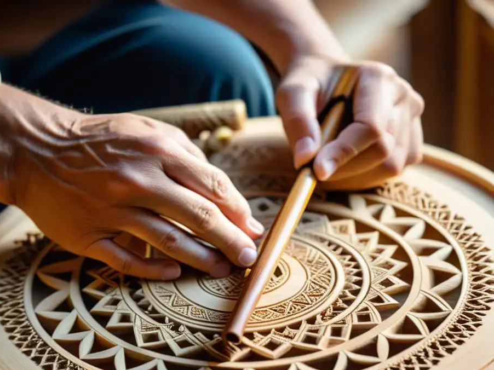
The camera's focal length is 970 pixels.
How wide is the wooden rod located at (286, 217), for grasping purposes?
Answer:
roughly 1.5 centimeters
